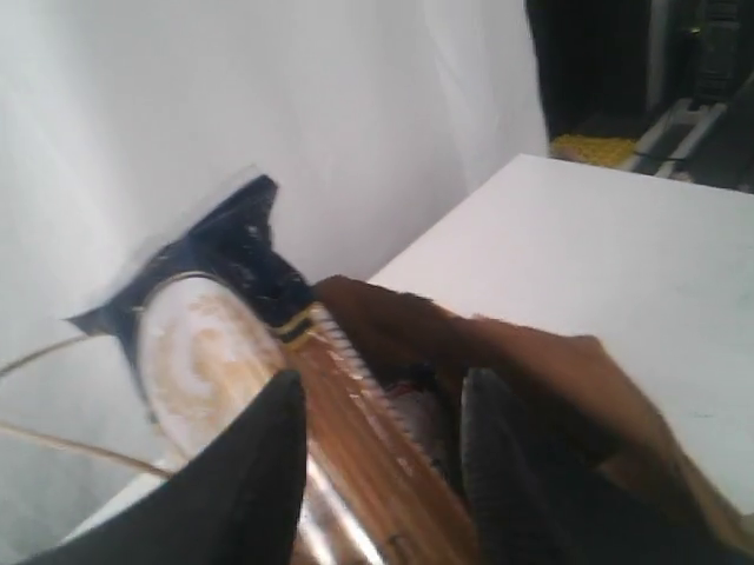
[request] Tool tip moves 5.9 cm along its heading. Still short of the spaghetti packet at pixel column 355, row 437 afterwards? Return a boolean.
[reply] false
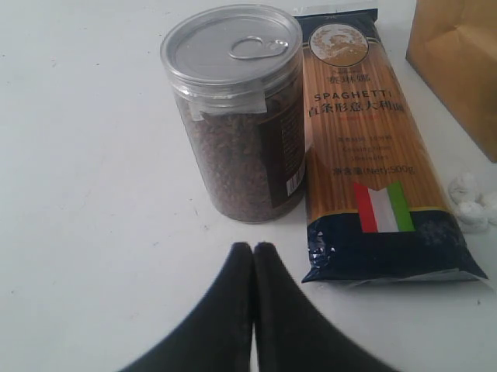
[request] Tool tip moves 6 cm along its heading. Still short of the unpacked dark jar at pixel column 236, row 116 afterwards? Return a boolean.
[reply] true
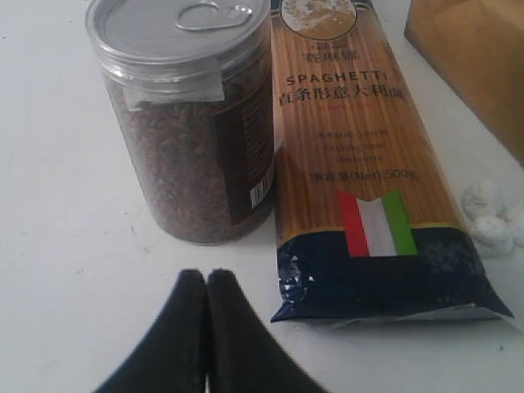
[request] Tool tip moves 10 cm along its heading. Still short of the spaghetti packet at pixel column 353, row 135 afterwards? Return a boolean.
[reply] true
